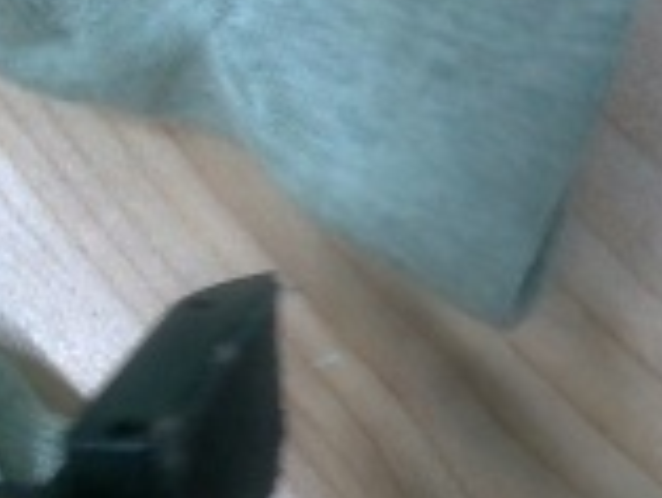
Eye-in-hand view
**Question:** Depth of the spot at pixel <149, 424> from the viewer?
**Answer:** Around 68 mm

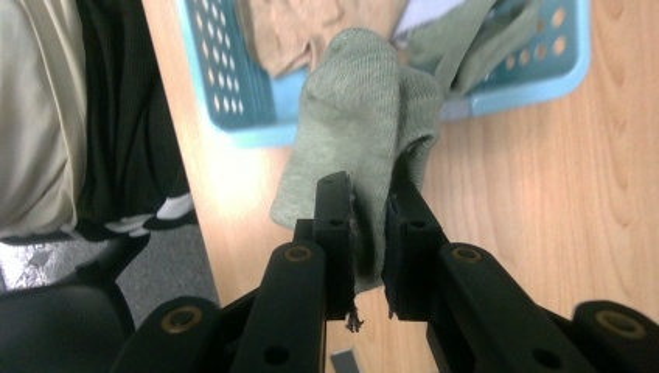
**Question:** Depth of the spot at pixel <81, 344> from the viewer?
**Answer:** Around 277 mm

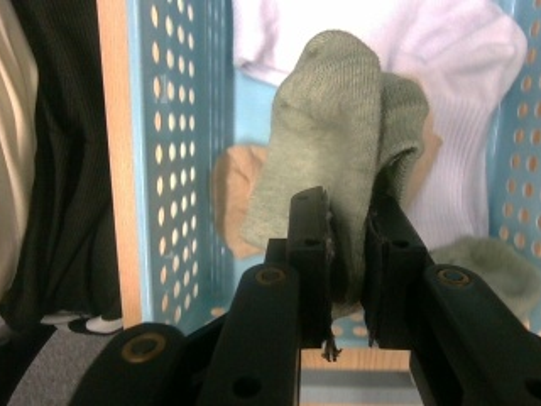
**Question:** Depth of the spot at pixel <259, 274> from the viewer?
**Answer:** Around 74 mm

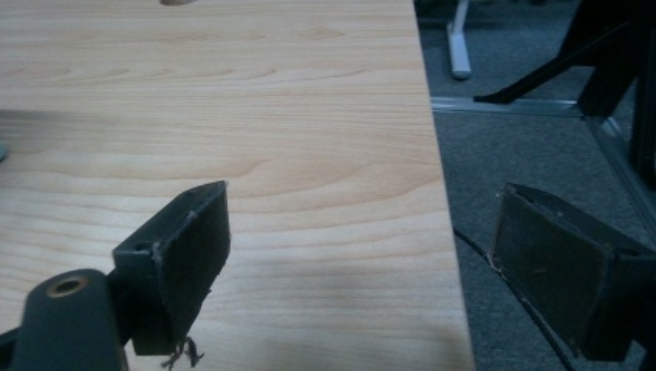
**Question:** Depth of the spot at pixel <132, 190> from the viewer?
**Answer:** Around 170 mm

